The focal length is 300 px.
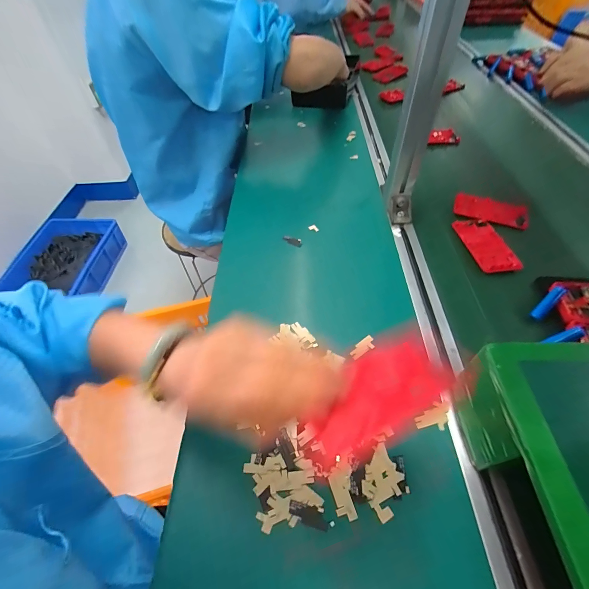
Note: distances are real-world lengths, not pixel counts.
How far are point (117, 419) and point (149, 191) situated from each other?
0.661 meters

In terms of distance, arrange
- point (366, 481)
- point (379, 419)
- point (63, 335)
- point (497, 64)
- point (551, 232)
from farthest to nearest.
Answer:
point (497, 64) > point (551, 232) > point (379, 419) > point (366, 481) > point (63, 335)

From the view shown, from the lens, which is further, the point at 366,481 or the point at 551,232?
the point at 551,232

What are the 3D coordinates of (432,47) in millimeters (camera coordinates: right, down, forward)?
(173, -309, 378)

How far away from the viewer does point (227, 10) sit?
1.629 feet

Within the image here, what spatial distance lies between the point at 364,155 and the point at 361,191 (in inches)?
4.85

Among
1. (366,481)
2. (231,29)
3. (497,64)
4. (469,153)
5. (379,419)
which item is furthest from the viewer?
(497,64)

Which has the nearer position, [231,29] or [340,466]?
[340,466]

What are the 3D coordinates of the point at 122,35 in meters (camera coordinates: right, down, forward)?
(-0.311, -0.470, 0.548)

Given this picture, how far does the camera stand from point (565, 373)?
0.862 ft

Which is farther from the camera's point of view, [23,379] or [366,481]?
[366,481]

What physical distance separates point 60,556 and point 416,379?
36.2cm

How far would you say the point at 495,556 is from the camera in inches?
10.80

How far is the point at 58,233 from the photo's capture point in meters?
1.492

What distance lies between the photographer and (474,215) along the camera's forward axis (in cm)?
53.4

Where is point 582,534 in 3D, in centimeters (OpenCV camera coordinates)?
(18.4, 15.3, 19.4)

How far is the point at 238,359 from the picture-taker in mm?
180

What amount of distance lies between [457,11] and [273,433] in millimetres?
532

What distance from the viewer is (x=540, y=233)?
588 mm

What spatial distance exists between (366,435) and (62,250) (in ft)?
5.758

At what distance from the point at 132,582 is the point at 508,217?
0.712 m

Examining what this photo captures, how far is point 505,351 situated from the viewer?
27.4cm

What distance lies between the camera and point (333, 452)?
326 millimetres
